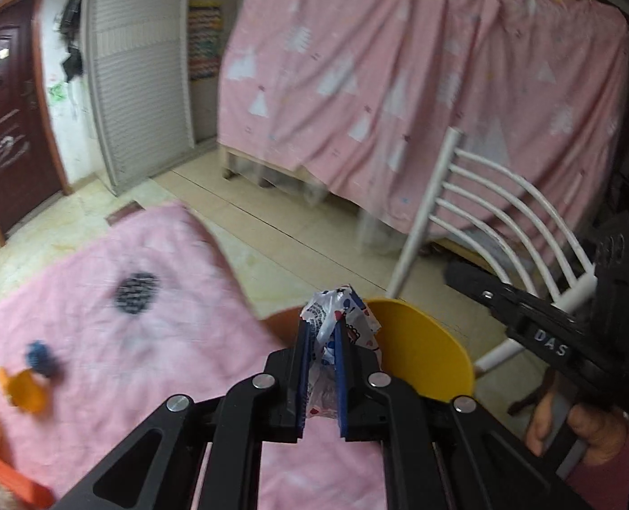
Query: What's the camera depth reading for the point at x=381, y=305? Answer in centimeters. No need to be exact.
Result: about 38 centimetres
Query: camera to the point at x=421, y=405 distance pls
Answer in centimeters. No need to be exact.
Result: about 7 centimetres
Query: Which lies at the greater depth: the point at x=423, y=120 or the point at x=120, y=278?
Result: the point at x=423, y=120
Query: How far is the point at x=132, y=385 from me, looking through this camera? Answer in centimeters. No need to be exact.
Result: about 16 centimetres
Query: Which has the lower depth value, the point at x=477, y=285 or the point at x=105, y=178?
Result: the point at x=477, y=285
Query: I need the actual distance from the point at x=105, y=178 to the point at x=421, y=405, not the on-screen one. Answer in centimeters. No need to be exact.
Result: about 230 centimetres
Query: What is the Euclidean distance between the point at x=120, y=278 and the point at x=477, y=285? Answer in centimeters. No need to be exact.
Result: about 31 centimetres
